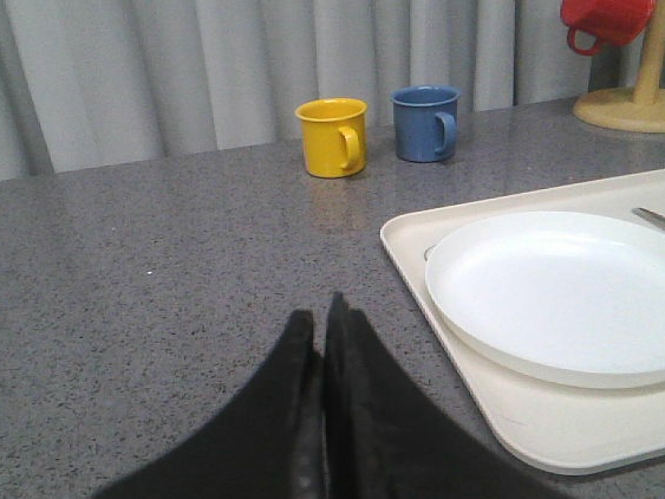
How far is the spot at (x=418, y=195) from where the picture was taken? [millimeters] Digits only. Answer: 568
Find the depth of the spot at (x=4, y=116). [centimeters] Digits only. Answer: 68
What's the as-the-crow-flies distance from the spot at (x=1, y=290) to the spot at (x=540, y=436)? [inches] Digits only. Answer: 16
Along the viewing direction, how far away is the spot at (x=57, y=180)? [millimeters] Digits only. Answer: 695
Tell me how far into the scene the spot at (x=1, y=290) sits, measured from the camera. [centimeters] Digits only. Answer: 48
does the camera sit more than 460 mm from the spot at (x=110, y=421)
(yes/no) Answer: No.
